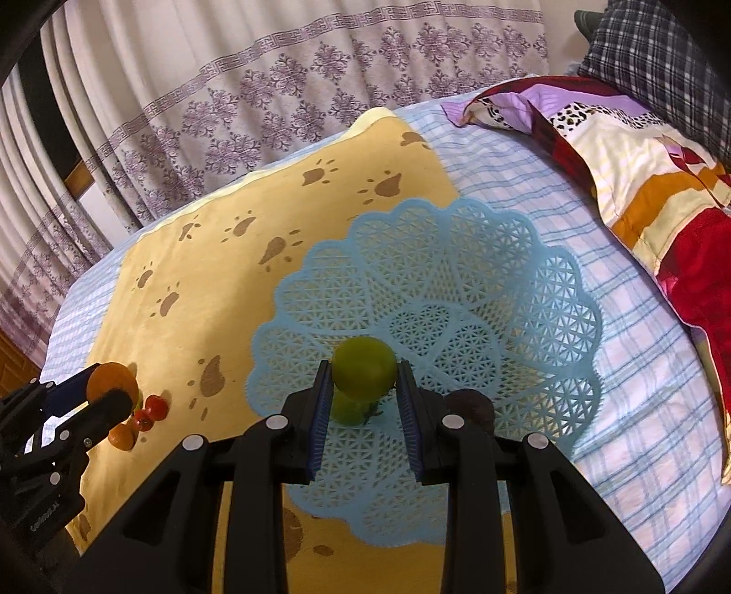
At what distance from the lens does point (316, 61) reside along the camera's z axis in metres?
0.573

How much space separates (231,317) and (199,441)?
0.236 metres

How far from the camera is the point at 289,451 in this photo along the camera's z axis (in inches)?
2.75

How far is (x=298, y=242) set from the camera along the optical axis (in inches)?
12.31

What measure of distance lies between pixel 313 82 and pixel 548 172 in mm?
690

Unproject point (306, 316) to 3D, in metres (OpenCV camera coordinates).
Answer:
(-0.043, 0.012, 0.213)

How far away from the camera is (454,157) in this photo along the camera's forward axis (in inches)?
13.44

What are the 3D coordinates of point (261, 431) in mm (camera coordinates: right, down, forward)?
(-30, 39, 73)

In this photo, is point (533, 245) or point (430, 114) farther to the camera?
point (430, 114)

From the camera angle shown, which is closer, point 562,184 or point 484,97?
point 562,184

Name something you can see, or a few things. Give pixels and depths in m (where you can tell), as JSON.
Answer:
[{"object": "blue checked bedsheet", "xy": [525, 164], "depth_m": 0.288}, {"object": "patchwork pillow", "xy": [640, 151]}, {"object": "light blue lattice basket", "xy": [456, 283], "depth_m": 0.203}, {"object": "green fruit", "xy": [363, 374], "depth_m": 0.112}, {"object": "dark brown fruit", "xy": [474, 406], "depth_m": 0.134}]

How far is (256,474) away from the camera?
5.7 centimetres

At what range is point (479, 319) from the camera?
7.42 inches

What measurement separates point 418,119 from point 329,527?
1.787 feet

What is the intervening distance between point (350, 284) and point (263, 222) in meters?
0.224

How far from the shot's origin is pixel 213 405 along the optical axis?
221 millimetres

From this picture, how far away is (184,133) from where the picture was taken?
61.7cm

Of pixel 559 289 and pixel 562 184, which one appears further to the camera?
pixel 562 184
